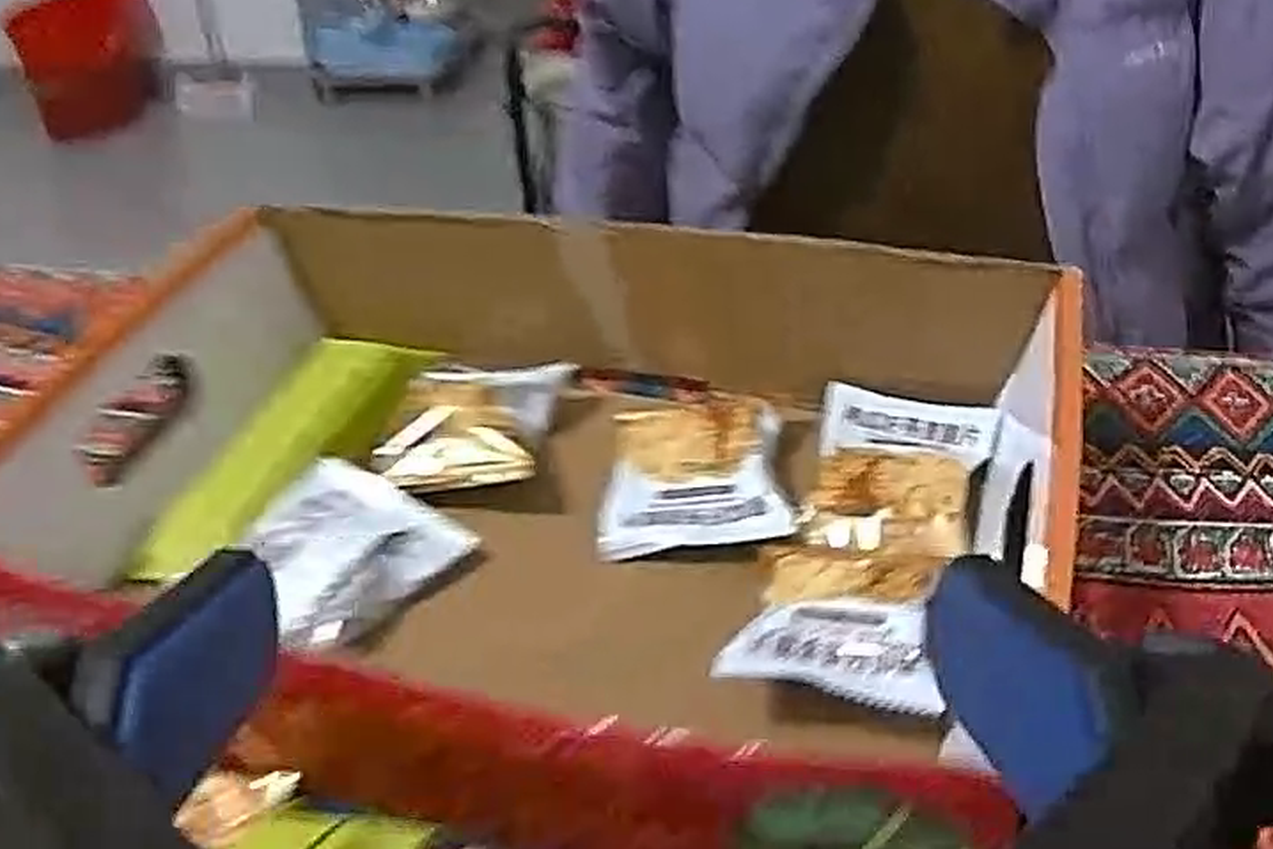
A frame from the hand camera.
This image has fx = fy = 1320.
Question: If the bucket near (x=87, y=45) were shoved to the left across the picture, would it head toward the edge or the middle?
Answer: the edge

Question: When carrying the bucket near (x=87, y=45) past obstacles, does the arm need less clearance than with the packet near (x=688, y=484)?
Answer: no

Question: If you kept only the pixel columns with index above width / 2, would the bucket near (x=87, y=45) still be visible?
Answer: no

